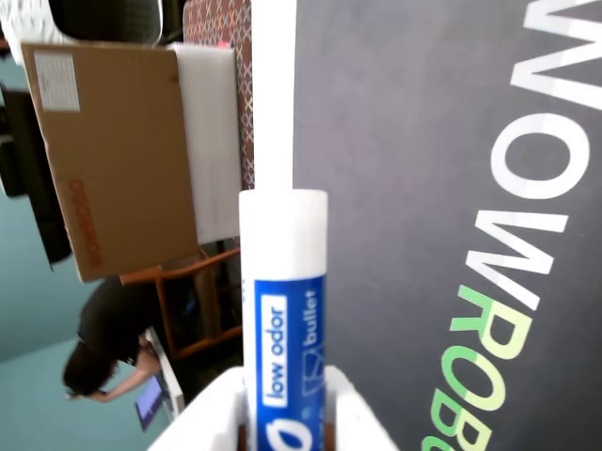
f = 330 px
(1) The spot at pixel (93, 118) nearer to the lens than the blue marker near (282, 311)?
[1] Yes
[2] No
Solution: [2] No
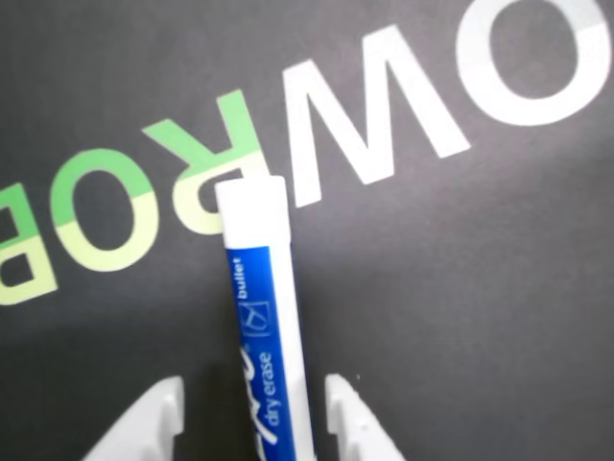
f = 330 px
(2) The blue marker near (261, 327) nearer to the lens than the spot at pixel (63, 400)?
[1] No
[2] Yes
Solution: [2] Yes
